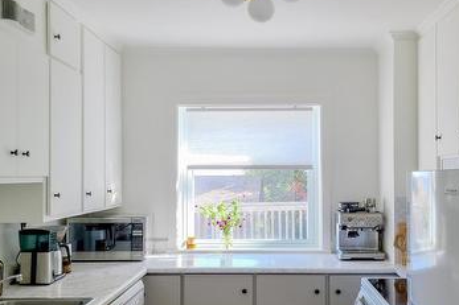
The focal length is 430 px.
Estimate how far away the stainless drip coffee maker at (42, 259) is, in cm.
233.6
